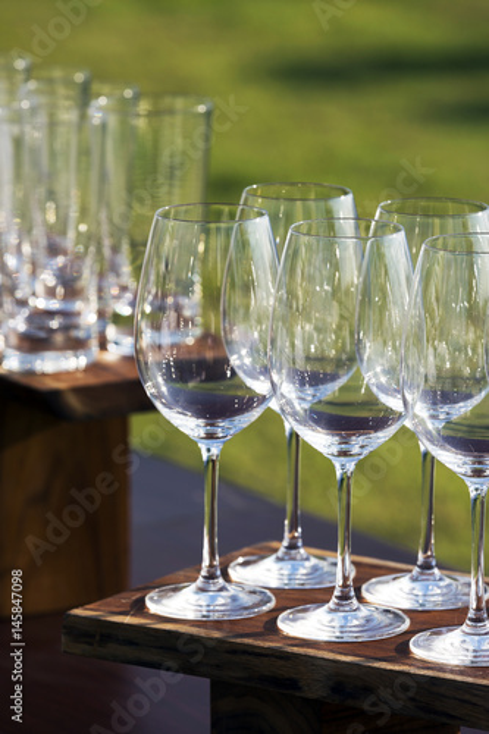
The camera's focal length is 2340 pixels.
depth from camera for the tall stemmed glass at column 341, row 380 1.25 m
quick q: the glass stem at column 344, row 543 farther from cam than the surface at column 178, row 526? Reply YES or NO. NO
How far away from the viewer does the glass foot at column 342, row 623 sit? 1.29 m
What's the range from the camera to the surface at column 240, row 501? 1.82 m
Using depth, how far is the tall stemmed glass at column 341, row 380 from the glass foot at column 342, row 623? 0.14 m
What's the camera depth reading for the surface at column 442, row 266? 1.20 m
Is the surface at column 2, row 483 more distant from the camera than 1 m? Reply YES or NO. YES
